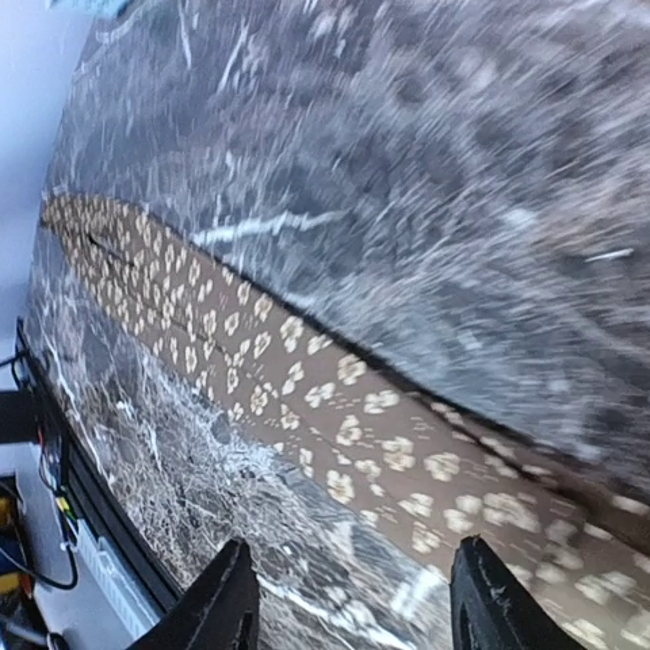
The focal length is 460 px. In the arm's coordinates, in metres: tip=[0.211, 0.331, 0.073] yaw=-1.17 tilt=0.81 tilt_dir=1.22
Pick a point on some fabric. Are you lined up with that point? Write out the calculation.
Fabric: at (436, 477)
Spot straight below the gripper: (461, 500)
Error right in the image ≈ -0.010 m
Error up in the image ≈ 0.007 m
Image right, in the arm's axes = (cos(yaw), sin(yaw)) = (cos(-1.17), sin(-1.17)) = (0.390, -0.921)
Image up, in the arm's axes = (-sin(yaw), cos(yaw)) = (0.921, 0.390)
Move = error right × image right + error up × image up = -0.010 × (0.390, -0.921) + 0.007 × (0.921, 0.390) = (0.003, 0.012) m
Target = tip + move = (0.211, 0.331) + (0.003, 0.012) = (0.214, 0.343) m
Length of the move = √(0.003² + 0.012²) = 0.012 m
Lined up (within 0.02 m)? 0.012 < 0.02, so yes
